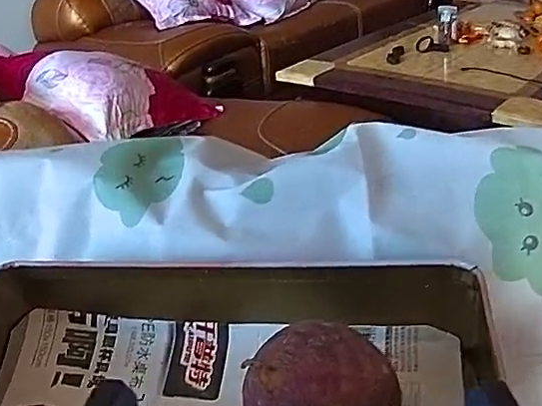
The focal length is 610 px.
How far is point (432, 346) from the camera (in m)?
0.238
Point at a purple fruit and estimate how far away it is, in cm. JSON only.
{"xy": [320, 397], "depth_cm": 17.2}
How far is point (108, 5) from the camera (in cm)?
230.1
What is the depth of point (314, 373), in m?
0.176
